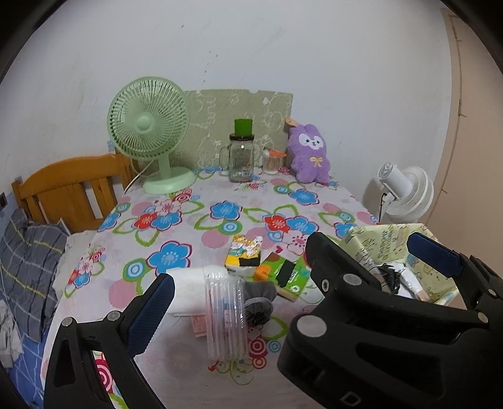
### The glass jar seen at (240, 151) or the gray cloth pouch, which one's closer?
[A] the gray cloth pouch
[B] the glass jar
A

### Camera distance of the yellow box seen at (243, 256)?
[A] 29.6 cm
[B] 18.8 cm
A

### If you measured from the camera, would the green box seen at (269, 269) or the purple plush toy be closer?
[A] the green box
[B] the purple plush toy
A

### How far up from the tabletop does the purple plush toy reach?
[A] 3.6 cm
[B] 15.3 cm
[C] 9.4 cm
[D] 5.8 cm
B

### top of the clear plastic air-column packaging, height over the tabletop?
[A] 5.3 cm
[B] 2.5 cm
A

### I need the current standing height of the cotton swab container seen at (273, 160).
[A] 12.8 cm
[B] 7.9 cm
B

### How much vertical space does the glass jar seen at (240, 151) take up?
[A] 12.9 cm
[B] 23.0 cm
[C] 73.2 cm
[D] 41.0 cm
A

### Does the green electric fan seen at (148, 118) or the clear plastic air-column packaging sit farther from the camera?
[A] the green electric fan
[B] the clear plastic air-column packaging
A

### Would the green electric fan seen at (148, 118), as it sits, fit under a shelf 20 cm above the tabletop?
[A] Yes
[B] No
B

